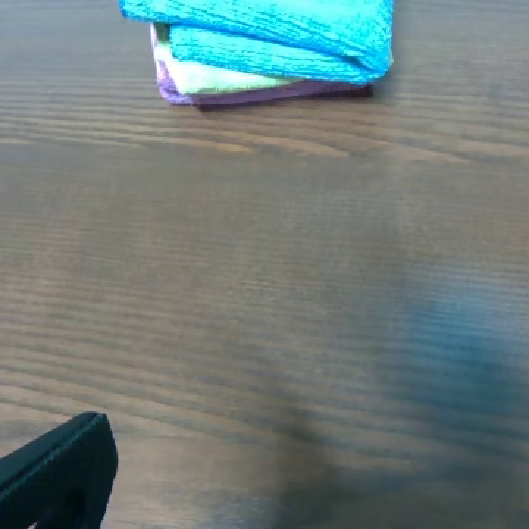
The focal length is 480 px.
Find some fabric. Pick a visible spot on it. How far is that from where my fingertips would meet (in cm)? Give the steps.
Where the fingertips would meet: at (317, 434), depth ≈ 9.5 cm
Fabric: at (307, 38), depth ≈ 27.8 cm
Ahead = object depth - fingertip depth = 27.8 - 9.5 = 18.3 cm
Right of the fingertips ≈ -0.7 cm
Down from the fingertips ≈ -16.6 cm
Distance = √(ahead² + right² + down²) = √(18.3² + (-0.7)² + (-16.6)²) = 24.7 cm
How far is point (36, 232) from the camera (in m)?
0.272
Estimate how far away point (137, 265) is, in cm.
25.5
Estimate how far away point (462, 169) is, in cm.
28.8
